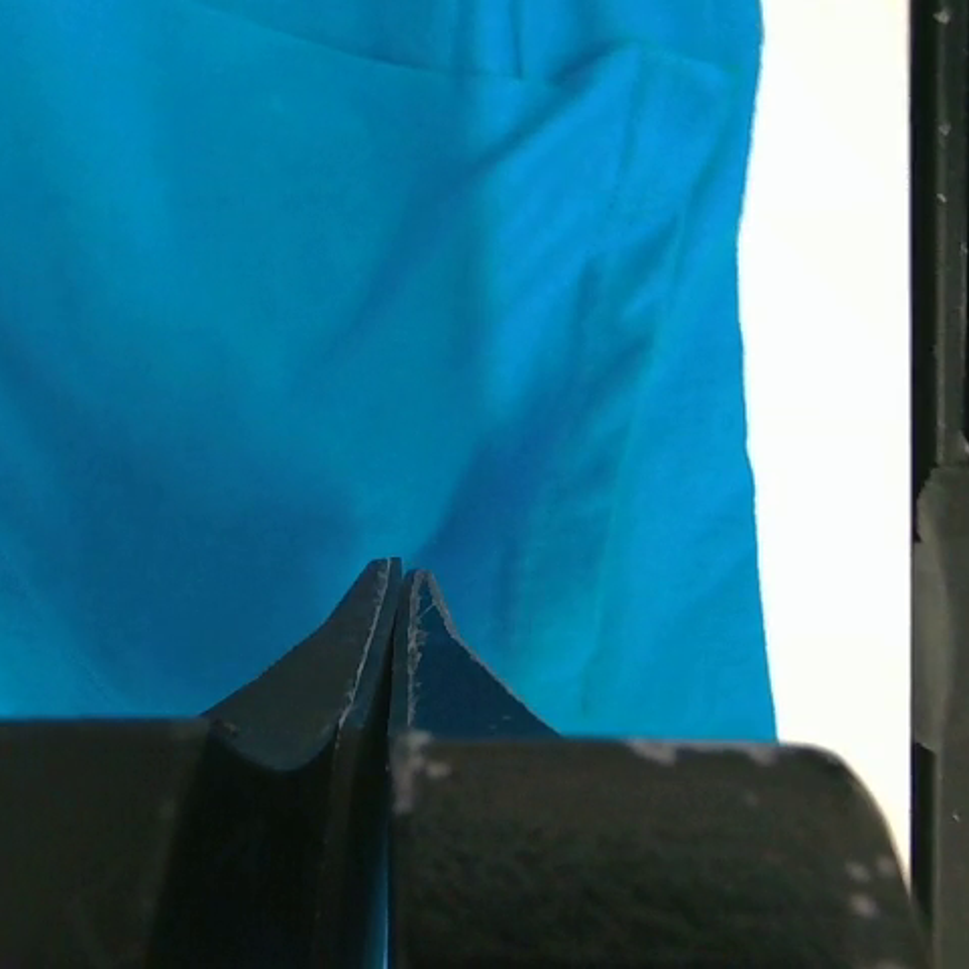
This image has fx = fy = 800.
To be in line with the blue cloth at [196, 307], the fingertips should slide 4.4 cm left.
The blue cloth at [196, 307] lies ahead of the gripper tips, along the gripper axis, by 5.2 cm.
